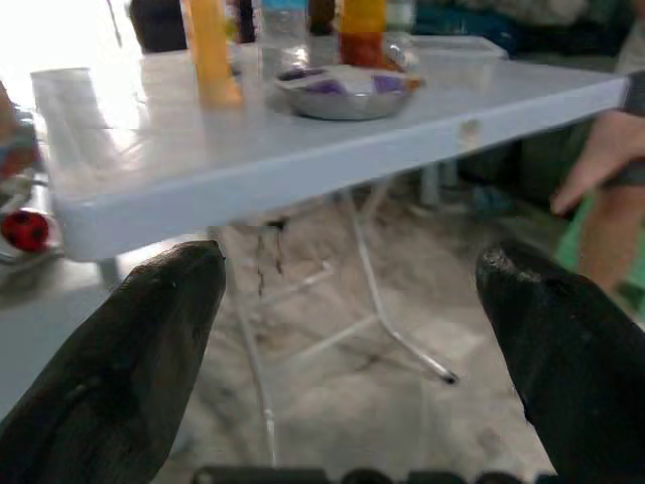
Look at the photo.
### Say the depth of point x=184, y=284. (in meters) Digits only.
0.076

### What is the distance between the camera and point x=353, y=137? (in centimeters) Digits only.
32.8

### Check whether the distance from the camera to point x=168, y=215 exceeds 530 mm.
No

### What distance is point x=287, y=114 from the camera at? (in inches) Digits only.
16.0

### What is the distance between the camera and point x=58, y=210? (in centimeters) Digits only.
23.9

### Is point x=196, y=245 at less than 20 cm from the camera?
Yes

